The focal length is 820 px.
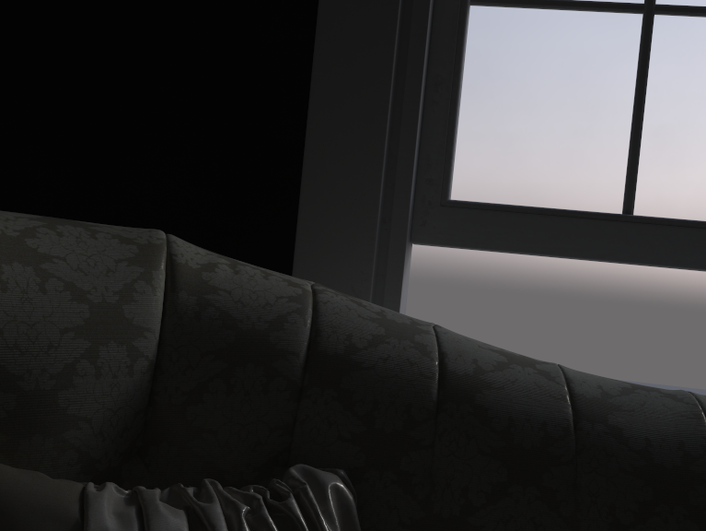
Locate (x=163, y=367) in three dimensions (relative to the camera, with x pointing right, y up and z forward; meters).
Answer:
(-0.27, -0.14, 1.17)

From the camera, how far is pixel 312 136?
5.87ft

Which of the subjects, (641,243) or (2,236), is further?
(641,243)

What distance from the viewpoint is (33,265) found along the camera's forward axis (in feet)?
3.61

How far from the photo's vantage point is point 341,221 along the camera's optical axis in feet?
5.80

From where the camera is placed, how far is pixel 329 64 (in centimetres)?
179

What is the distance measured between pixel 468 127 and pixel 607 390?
78 centimetres

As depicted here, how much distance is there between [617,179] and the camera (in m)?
1.76

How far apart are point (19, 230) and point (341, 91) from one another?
2.73 feet

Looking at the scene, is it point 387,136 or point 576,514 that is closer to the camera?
point 576,514

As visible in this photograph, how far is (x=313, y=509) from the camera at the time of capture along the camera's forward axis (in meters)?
1.01

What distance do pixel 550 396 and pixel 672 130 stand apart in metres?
0.82

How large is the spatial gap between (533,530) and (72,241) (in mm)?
763

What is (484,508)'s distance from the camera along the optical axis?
1123mm

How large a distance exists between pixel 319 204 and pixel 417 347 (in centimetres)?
60

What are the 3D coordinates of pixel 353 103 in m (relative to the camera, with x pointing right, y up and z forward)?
(0.00, 0.35, 1.77)

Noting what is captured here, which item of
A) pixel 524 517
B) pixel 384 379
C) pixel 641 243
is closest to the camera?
pixel 524 517

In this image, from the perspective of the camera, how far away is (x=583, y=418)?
1.19 m

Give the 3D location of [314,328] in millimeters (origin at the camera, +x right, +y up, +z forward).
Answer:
(-59, -97, 1250)

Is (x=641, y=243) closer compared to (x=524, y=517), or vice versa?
(x=524, y=517)

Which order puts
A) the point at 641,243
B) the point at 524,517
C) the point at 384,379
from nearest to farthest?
the point at 524,517, the point at 384,379, the point at 641,243

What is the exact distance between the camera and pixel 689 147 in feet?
5.69

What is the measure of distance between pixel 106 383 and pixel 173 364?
0.35 feet
